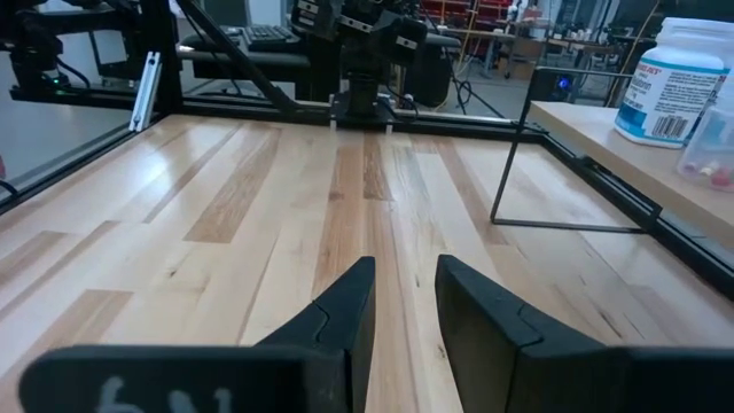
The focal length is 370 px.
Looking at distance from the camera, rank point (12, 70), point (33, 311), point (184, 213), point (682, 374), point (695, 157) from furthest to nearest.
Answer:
point (12, 70) → point (184, 213) → point (33, 311) → point (695, 157) → point (682, 374)

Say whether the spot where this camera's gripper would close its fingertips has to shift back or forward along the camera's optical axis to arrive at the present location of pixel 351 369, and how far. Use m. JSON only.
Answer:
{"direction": "back", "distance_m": 0.048}

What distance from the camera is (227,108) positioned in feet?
2.208

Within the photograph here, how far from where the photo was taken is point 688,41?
0.269m

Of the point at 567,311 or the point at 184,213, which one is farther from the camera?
the point at 184,213

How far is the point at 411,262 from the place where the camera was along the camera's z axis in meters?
0.347

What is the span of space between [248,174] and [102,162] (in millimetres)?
179

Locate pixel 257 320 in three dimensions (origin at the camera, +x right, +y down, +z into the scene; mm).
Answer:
(-80, 80, 265)

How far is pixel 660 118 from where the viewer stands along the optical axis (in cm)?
26.9

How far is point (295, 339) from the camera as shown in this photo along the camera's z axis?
0.060 metres

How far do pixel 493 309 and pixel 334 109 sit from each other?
0.651 meters

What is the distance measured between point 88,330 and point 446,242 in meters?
0.301

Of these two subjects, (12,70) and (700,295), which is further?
(12,70)

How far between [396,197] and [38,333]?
0.341m

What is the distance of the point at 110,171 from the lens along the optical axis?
1.432ft

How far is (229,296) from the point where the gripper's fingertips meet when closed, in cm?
21.6

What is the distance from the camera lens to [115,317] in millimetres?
256

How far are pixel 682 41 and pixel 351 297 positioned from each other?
0.336 metres

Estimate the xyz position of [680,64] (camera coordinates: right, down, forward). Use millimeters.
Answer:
(219, -102, 260)

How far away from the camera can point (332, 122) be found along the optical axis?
667mm

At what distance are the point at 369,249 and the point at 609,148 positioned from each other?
212 millimetres

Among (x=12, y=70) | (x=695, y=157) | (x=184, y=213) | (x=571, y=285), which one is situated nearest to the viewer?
(x=695, y=157)

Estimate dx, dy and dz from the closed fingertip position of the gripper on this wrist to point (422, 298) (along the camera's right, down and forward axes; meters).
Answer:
(0.033, 0.056, 0.197)

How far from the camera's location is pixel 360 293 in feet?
0.260

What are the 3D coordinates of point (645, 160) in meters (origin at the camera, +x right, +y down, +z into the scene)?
(0.186, -0.033, 0.250)

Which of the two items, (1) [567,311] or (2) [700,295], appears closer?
(1) [567,311]

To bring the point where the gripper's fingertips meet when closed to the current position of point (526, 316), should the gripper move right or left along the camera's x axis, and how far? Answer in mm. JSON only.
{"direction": "right", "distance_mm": 18}
